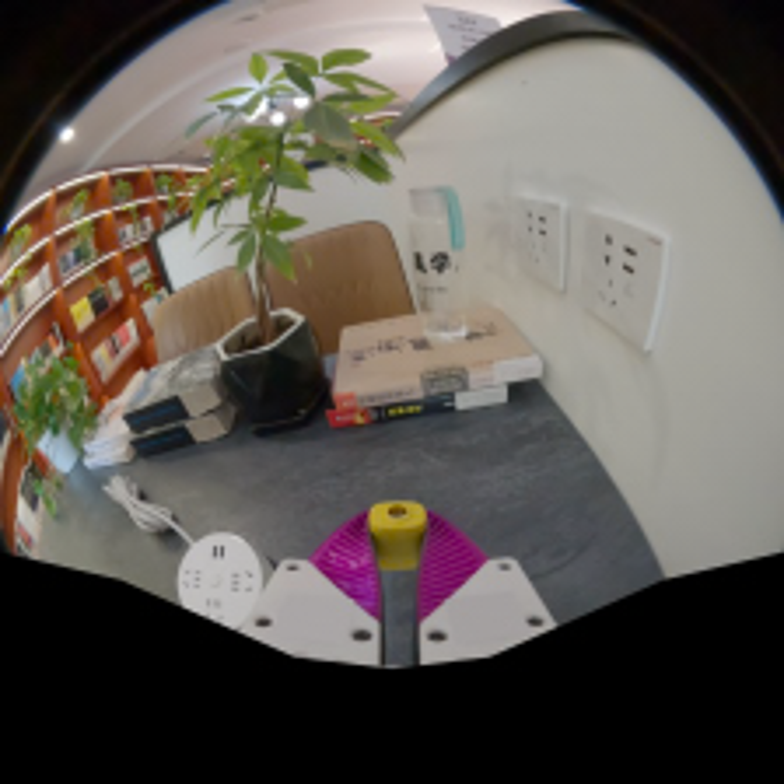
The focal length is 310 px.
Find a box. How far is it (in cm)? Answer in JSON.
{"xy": [390, 362], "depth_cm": 35.9}
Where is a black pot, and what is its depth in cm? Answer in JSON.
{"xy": [281, 386], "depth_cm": 32.4}
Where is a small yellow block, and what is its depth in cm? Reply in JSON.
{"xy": [397, 526], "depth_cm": 12.7}
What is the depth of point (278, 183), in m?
0.22
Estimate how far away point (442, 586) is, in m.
0.09
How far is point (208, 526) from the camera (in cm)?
26.6
